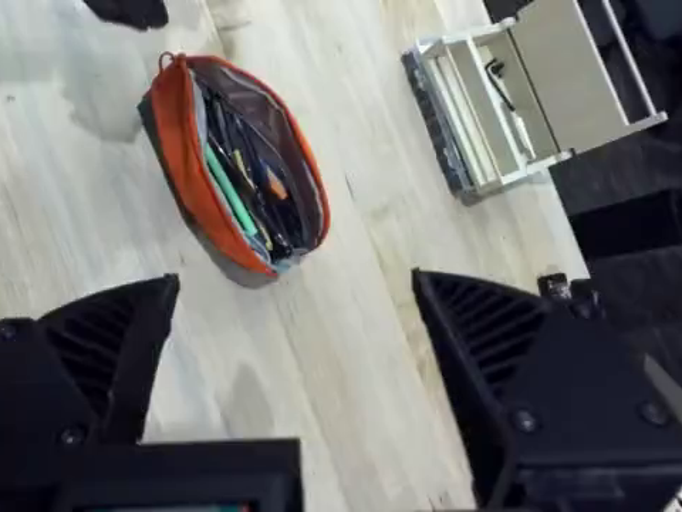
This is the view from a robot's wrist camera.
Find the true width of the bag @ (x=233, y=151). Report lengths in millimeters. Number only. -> 136
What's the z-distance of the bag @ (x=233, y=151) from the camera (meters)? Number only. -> 0.516
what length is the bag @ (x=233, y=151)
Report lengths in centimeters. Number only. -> 22.1
